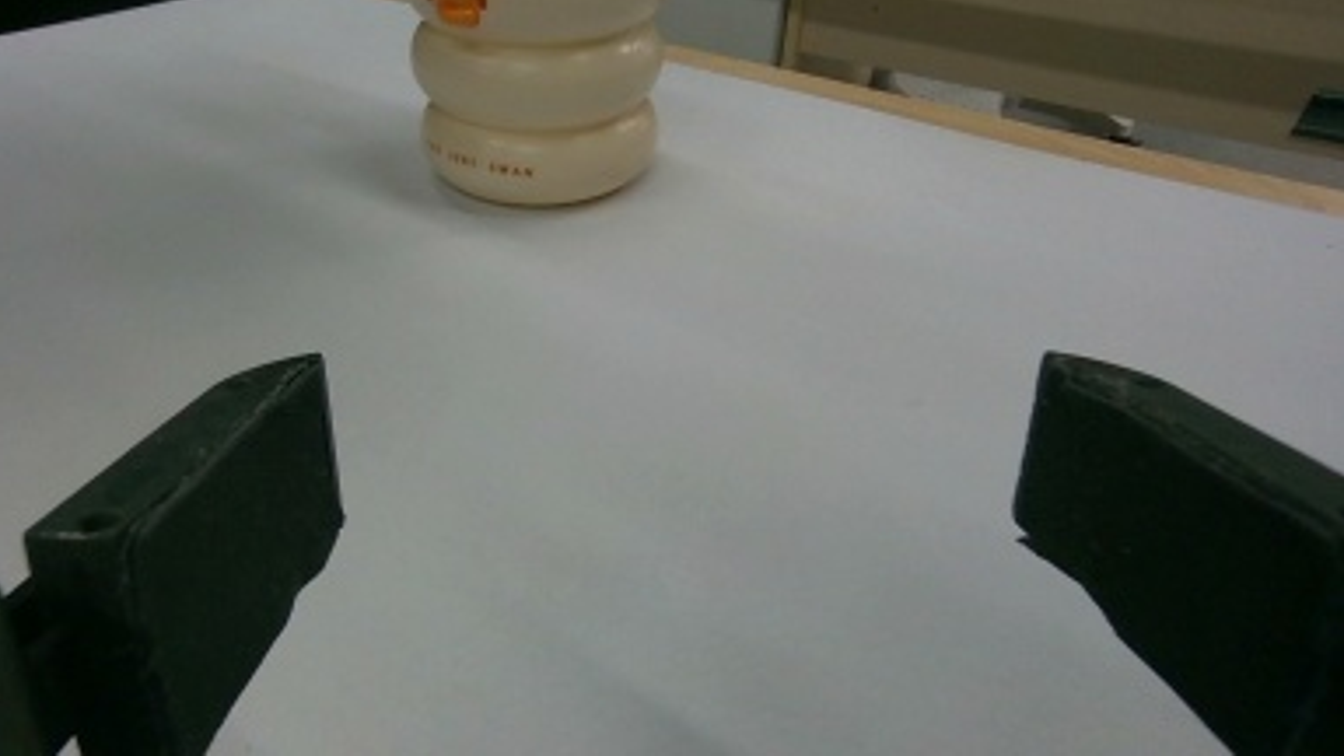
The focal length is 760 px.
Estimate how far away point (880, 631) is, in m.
0.164
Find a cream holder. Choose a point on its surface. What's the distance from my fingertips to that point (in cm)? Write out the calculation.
Where the fingertips would meet: pixel (671, 379), depth ≈ 11.2 cm
Cream holder: pixel (537, 47), depth ≈ 27.5 cm
Ahead = object depth - fingertip depth = 27.5 - 11.2 = 16.3 cm
Right of the fingertips ≈ -3.6 cm
Down from the fingertips ≈ -11.1 cm
Straight-line distance = √(ahead² + right² + down²) = √(16.3² + (-3.6)² + (-11.1)²) = 20.0 cm
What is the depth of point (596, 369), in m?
0.235
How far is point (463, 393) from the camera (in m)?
0.224
